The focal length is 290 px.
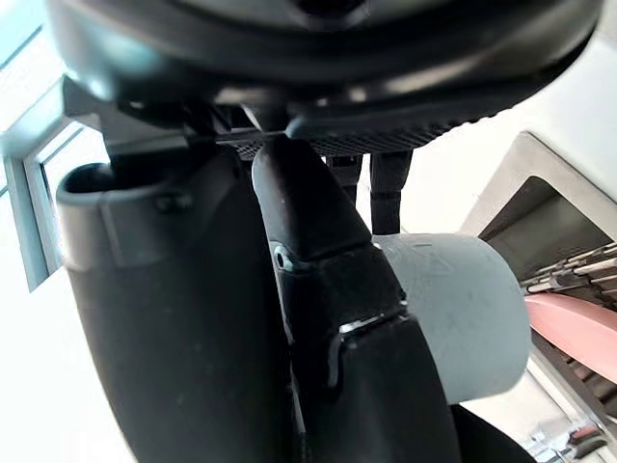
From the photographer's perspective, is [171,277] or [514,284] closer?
[171,277]

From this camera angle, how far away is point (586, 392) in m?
0.40

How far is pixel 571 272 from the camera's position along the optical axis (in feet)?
1.00

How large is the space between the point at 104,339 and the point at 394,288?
2.10 inches

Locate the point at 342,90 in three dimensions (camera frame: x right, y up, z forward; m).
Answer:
(0.005, 0.024, 0.049)

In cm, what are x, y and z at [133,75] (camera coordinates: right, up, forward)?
(-2.8, 2.5, 4.5)

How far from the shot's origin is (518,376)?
0.304 feet

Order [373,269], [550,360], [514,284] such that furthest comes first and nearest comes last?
[550,360] → [514,284] → [373,269]

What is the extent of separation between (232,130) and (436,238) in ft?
0.25

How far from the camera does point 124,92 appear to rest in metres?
0.05

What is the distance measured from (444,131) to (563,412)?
0.67 meters

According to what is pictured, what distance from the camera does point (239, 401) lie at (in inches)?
2.12

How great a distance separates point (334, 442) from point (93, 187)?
66 mm

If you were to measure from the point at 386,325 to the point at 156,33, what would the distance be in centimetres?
6.1

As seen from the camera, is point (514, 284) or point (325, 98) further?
point (514, 284)

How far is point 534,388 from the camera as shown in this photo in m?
0.53

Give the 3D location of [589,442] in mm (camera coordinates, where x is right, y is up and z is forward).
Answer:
(386, -290, 396)

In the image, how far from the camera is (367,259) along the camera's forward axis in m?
0.06

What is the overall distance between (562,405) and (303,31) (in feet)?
2.30

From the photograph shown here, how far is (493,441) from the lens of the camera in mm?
68

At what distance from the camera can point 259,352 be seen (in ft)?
0.19

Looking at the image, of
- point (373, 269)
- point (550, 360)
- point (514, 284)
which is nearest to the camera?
point (373, 269)
